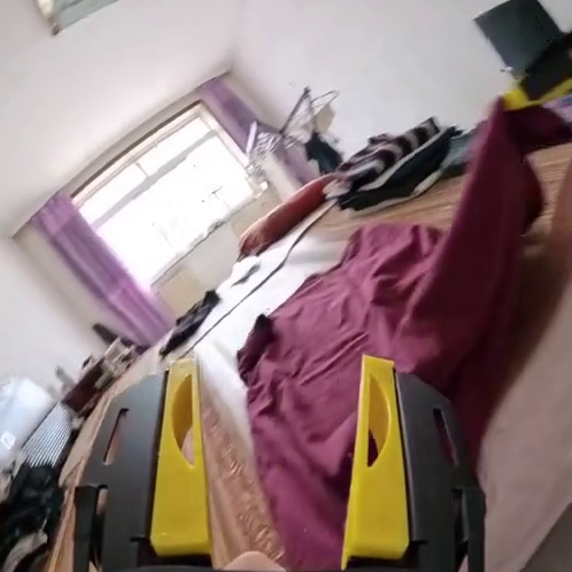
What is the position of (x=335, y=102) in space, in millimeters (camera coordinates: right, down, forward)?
(623, -2303, 3772)

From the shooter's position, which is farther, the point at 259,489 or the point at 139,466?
the point at 259,489

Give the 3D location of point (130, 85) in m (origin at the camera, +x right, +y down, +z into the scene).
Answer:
(-1.861, -2.600, 3.446)

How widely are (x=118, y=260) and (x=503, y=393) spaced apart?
191.06 inches

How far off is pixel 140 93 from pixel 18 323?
323.5cm

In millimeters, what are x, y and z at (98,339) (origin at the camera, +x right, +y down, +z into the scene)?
(-2727, 675, 4176)

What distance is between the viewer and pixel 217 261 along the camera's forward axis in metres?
4.91

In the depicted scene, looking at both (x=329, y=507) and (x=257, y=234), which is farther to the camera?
(x=257, y=234)

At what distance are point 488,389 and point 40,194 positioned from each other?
5.23 m

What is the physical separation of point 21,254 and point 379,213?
15.990ft

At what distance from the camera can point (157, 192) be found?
4780 millimetres

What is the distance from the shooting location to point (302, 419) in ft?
1.65

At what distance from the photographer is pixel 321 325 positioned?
2.423 feet

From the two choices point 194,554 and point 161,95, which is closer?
point 194,554

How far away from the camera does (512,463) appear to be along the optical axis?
0.773 ft

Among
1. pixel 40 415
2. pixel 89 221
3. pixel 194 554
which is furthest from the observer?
pixel 89 221

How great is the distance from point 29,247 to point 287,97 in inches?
169.19

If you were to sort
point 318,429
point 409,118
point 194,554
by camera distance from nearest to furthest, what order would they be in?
point 194,554, point 318,429, point 409,118

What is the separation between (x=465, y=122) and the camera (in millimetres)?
2674

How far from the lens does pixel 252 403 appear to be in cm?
63.9

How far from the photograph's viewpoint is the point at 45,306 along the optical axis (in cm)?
337.6

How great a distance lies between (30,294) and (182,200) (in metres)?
2.61

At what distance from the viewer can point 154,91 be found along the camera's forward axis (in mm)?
3943
